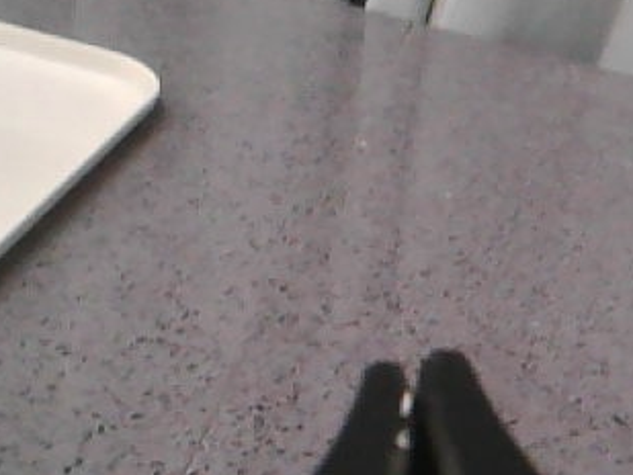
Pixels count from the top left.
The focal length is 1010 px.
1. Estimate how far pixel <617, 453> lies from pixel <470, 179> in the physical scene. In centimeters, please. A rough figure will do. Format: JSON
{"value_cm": 18}
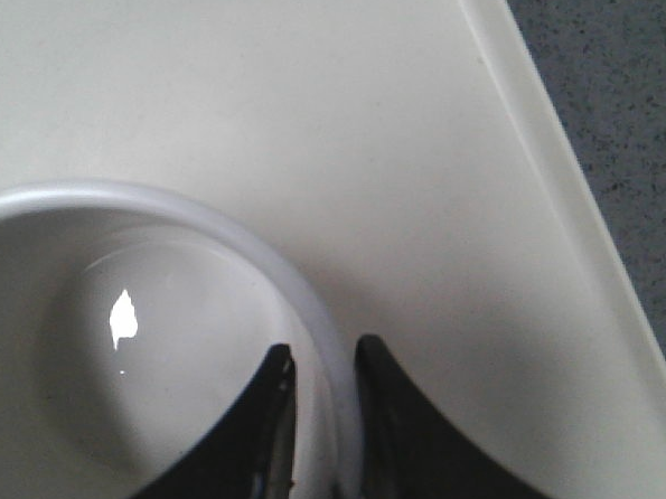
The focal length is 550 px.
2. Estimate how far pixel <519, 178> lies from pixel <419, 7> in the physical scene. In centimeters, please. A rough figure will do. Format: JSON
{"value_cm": 7}
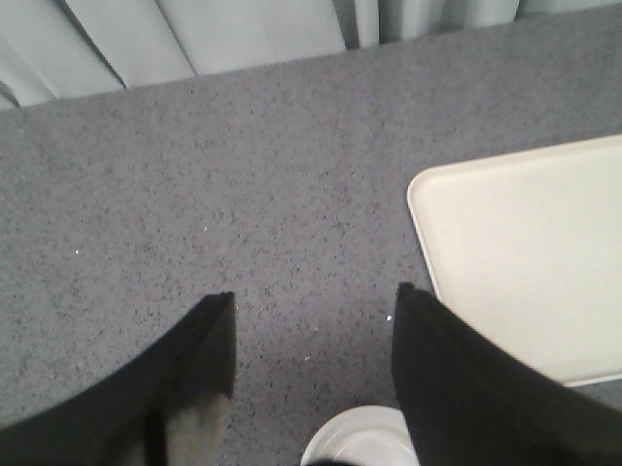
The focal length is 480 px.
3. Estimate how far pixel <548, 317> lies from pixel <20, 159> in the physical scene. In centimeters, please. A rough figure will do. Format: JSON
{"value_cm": 58}
